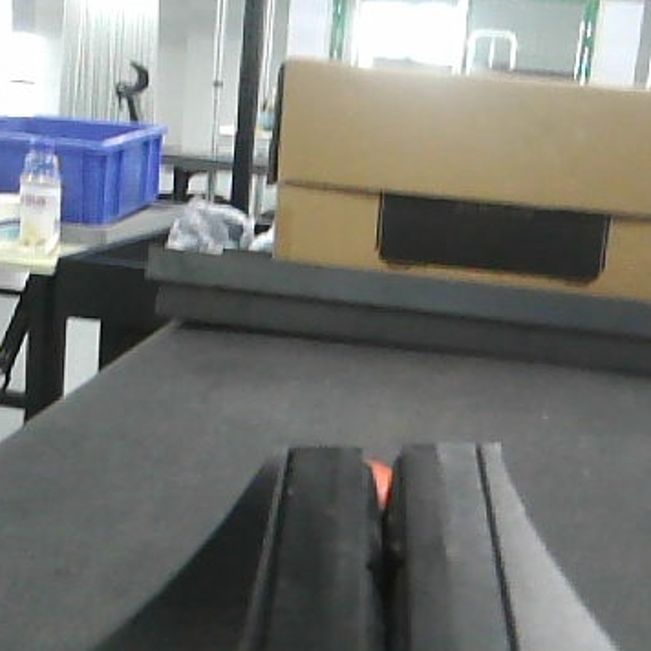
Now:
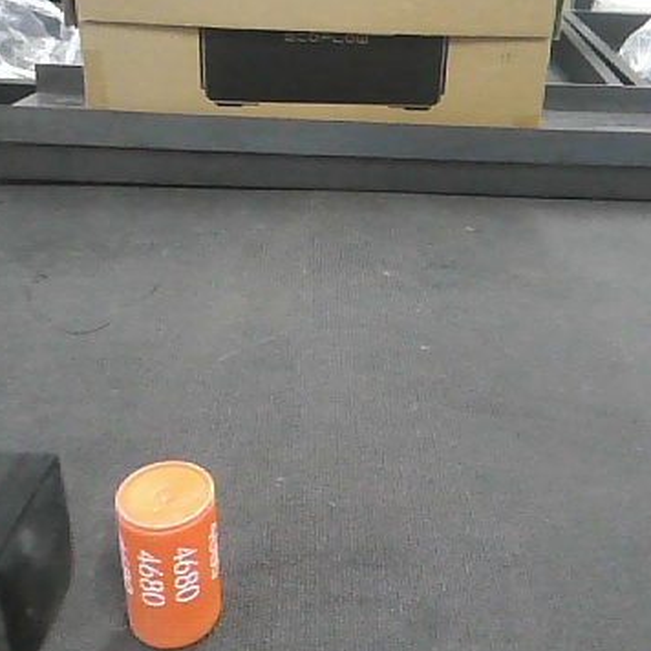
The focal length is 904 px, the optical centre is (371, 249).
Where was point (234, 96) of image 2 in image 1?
[405, 257]
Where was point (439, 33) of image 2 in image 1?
[602, 211]
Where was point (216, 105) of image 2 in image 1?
[387, 265]
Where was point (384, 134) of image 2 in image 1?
[544, 302]
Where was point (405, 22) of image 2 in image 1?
[568, 200]
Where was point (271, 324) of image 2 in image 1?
[431, 440]
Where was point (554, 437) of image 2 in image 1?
out of view
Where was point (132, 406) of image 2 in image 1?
hidden
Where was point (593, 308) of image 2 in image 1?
out of view
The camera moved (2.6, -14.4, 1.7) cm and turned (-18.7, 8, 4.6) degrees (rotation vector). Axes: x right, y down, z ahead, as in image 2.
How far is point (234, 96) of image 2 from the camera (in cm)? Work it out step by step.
Match in image 1: (405, 257)
Lens distortion: small
With the camera's turn undone = (405, 257) rotated by (18.7, -8, -4.6) degrees = (264, -47)
Parallax in y = -47 - 96 = -143 px
Pixels from centre = -47 - 249 = -296 px
Depth = (focal length · move down - pixels from centre · move ahead) / parallax = (904 · (-14.4) - (-296) · 1.7) / (-143) = (-13017.6 - (-503.2)) / (-143) = -12514.4 / (-143) = 87.5 cm
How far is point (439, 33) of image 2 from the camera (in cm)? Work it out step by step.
Match in image 1: (602, 211)
Lens distortion: small
With the camera's turn undone = (602, 211) rotated by (18.7, -8, -4.6) degrees = (466, -110)
Parallax in y = -110 - 33 = -143 px
Pixels from centre = -110 - 249 = -359 px
Depth = (focal length · move down - pixels from centre · move ahead) / parallax = (904 · (-14.4) - (-359) · 1.7) / (-143) = (-13017.6 - (-610.3)) / (-143) = -12407.3 / (-143) = 86.8 cm
